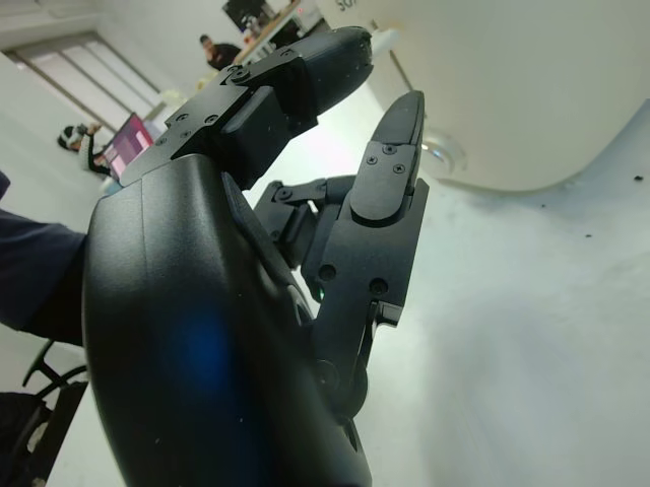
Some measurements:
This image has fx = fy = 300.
Is pixel (418, 390) or pixel (540, 88) the nearer one? Tell me briefly.
=> Of pixel (418, 390) and pixel (540, 88), the camera is closer to pixel (540, 88).
How far into the scene is pixel (548, 462), counting from the camera, in cm? A rough figure will do. Tell me briefly.
=> From the lens, pixel (548, 462) is about 10 cm away.
Pixel (641, 225) is how far from the camera, in cm? A rough figure will do. Tell me briefly.
=> The range from the camera to pixel (641, 225) is 12 cm.
Camera distance of pixel (382, 39), in cm? A rough figure will do. Tell me briefly.
=> The range from the camera to pixel (382, 39) is 12 cm.
Distance of pixel (618, 198) from the lens, in cm? A rough figure will do. Tell me briefly.
=> Pixel (618, 198) is at a depth of 13 cm.
